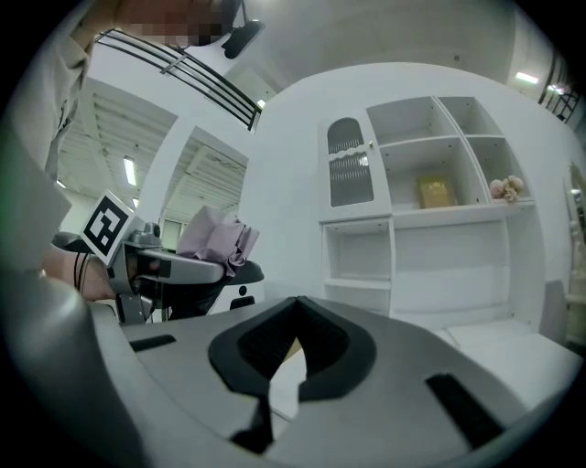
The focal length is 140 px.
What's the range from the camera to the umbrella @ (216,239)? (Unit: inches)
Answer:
Close to 5.9 inches.
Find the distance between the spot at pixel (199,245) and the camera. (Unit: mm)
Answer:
Somewhere near 145 millimeters.
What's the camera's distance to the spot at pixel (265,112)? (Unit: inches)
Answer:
Somewhere near 69.0 inches.
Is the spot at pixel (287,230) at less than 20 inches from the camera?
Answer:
no
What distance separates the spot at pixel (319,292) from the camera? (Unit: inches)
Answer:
It's 31.0 inches away.
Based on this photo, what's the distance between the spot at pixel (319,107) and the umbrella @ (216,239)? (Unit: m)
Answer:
Just about 1.577 meters.
